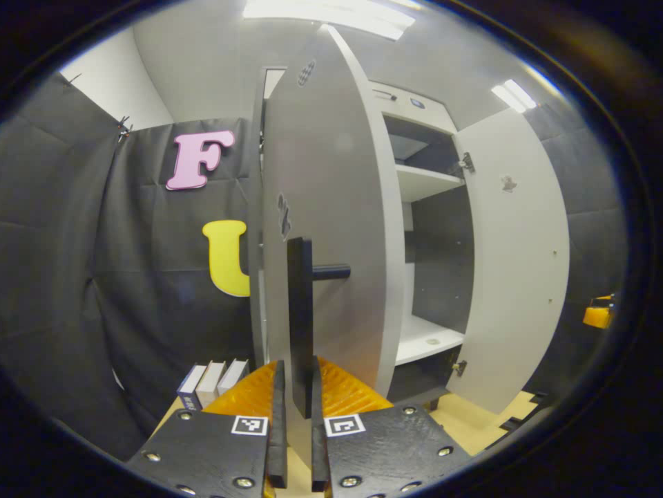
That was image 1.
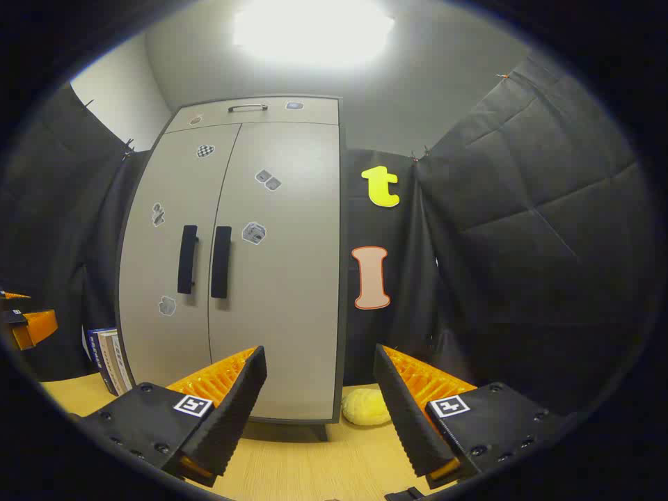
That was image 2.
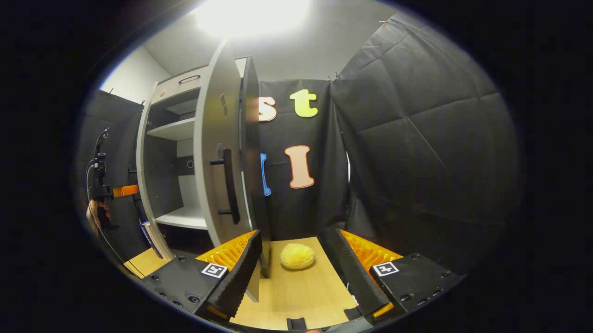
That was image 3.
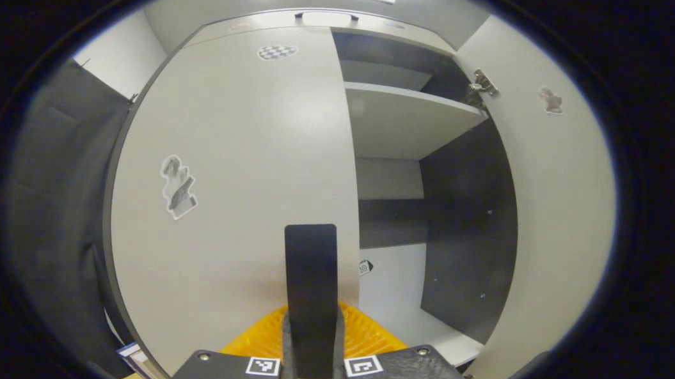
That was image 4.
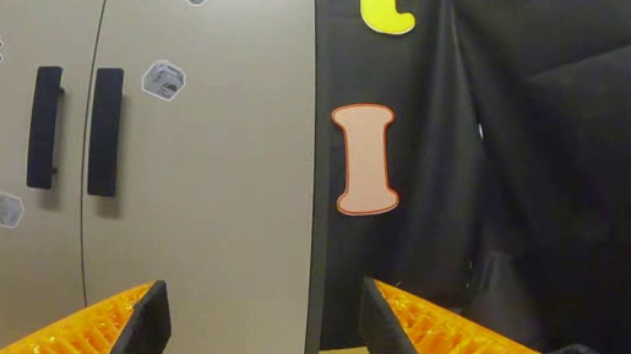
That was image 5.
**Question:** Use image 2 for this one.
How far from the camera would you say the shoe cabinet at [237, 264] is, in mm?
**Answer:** The distance from the camera to the shoe cabinet at [237, 264] is 401 millimeters.

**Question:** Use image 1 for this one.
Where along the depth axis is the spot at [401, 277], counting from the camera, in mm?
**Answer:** The spot at [401, 277] is at a depth of 109 millimeters.

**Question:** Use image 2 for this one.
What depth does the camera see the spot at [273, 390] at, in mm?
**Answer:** The z-distance from the camera to the spot at [273, 390] is 362 millimeters.

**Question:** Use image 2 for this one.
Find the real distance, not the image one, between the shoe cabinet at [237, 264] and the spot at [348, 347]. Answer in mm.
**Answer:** The segment joining the shoe cabinet at [237, 264] and the spot at [348, 347] has a length of 846 millimeters.

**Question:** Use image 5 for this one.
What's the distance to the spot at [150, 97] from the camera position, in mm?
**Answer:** The camera sees the spot at [150, 97] at a depth of 390 millimeters.

